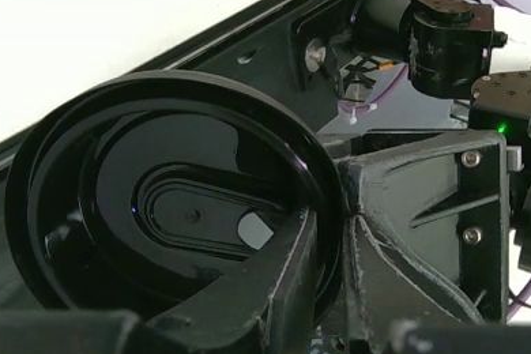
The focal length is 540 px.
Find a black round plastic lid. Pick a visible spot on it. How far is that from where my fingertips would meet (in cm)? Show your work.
Where the fingertips would meet: pixel (329, 221), depth ≈ 14.9 cm
Black round plastic lid: pixel (154, 181), depth ≈ 15.8 cm
Forward = object depth - fingertip depth = 15.8 - 14.9 = 0.9 cm
Right of the fingertips ≈ -5.2 cm
Down from the fingertips ≈ -1.1 cm
Straight-line distance = √(forward² + right² + down²) = √(0.9² + (-5.2)² + (-1.1)²) = 5.4 cm
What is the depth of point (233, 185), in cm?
15.9
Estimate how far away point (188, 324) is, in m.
0.07
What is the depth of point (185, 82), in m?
0.14
